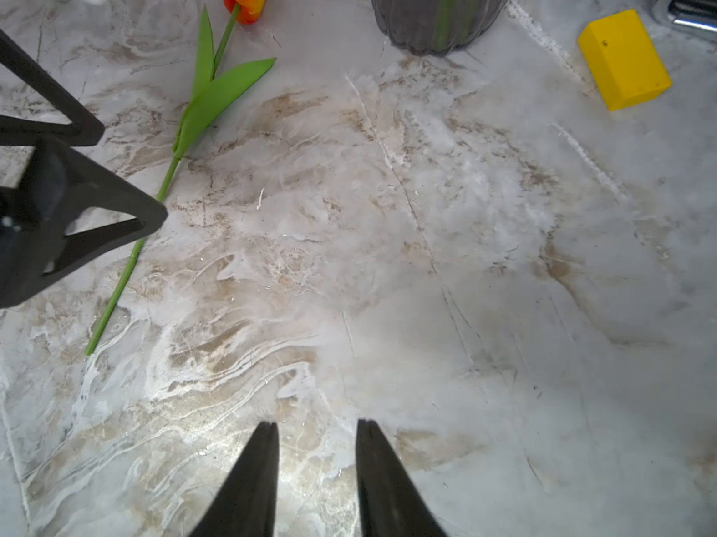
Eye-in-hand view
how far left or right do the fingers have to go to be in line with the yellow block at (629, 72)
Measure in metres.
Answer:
0.206 to the right
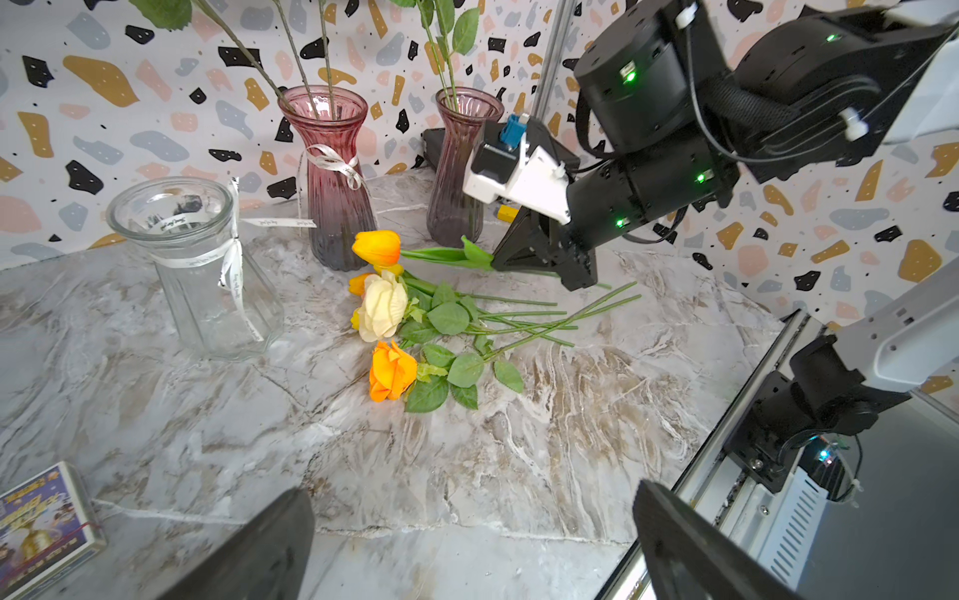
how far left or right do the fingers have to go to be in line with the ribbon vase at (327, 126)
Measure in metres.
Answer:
0.159 to the left
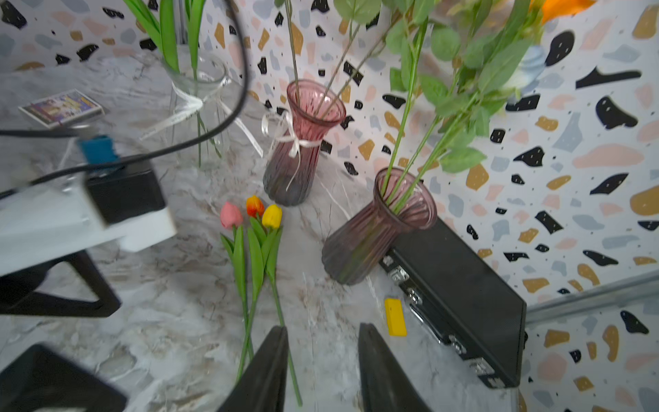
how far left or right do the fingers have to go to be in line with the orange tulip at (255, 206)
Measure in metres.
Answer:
0.133 to the left
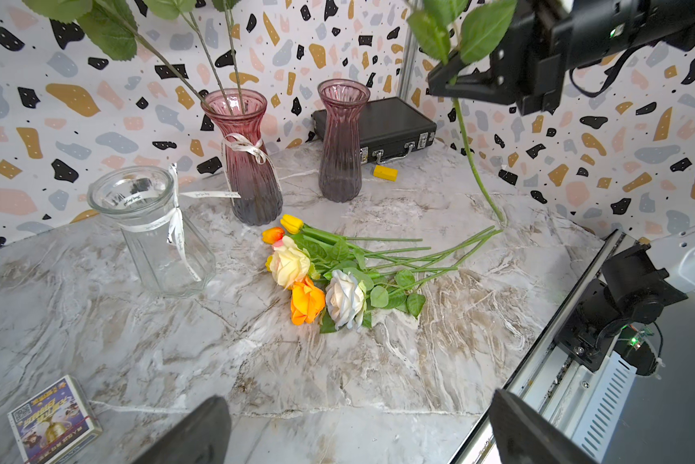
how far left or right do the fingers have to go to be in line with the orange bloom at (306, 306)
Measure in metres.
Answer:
0.083 to the left
